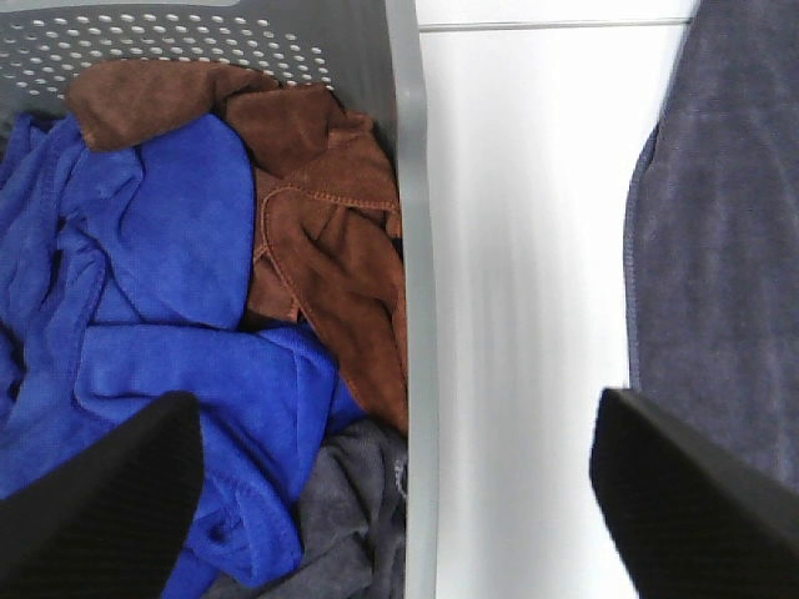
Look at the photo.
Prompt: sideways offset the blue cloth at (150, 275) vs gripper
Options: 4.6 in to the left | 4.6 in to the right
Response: 4.6 in to the left

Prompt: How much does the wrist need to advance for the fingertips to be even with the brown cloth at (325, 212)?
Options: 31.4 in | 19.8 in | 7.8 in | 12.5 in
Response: 7.8 in

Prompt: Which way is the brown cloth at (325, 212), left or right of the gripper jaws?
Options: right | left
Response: left

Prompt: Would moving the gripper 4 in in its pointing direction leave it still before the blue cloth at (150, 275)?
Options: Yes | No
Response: Yes

